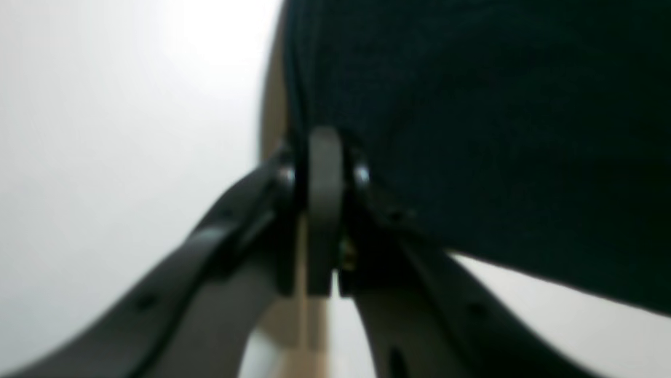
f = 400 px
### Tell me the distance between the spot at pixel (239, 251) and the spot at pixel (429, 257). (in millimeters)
The distance from the spot at pixel (239, 251) to the spot at pixel (429, 257) is 36 mm.

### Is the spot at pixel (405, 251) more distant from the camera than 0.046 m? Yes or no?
yes

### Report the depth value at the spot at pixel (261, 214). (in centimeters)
The camera is separated from the spot at pixel (261, 214) by 8.5 cm.

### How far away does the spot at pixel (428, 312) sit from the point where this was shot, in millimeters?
The distance between the lens and the spot at pixel (428, 312) is 68 mm.

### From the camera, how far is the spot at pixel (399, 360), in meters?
The camera sees the spot at pixel (399, 360) at a depth of 0.078 m.

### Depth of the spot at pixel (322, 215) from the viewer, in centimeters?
Seen from the camera, the spot at pixel (322, 215) lies at a depth of 9.7 cm.

